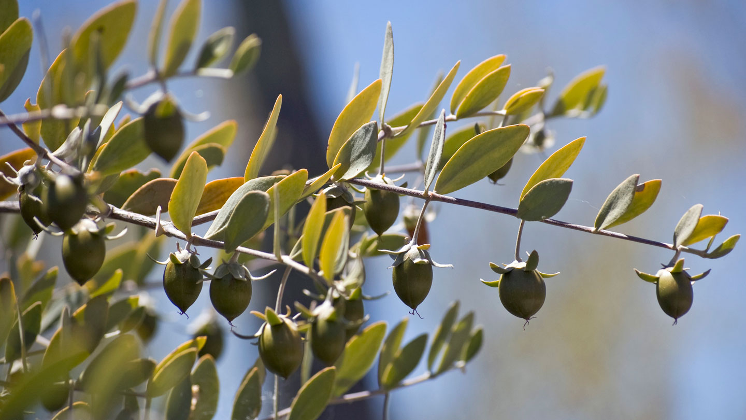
Give me the range from the camera to the green leaf at (386, 70). A rough figure will do.

28 cm

Does the yellow-green leaf at (481, 157) lie beyond 10 cm of the camera?

Yes

What's the depth to the green seed capsule at (164, 128)? A rough figure will do.

26 cm

Looking at this photo, what's the depth of the point at (516, 279)? A rough figure will do.

26 cm

Range to the point at (384, 210)? A rough figure will do.

28 cm

What is the depth value of the point at (107, 152)? A rough figure will do.

25 cm

I'd like the distance from the camera to the point at (159, 142). A rough figure will do.

26 cm

